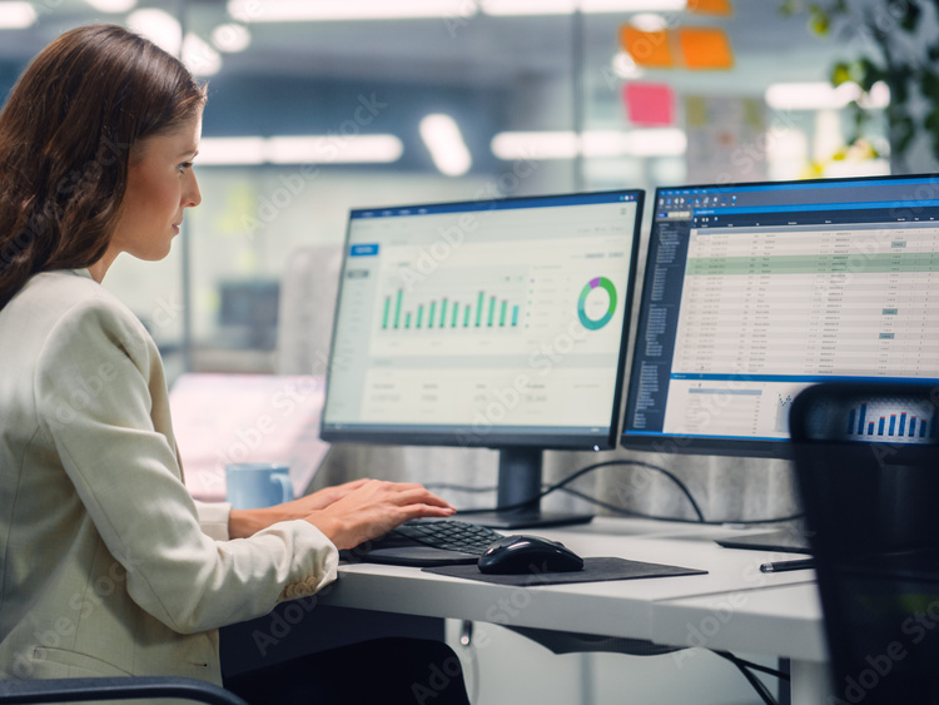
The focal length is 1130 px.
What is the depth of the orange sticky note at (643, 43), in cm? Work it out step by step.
Endpoints: (620, 44), (669, 44)
Actual span ≈ 16.2 cm
Span in pixels = 669 - 620 = 49 px
Distance = focal length × actual span / span in pixels = 1130 × 16.2 / 49 = 373.6 cm
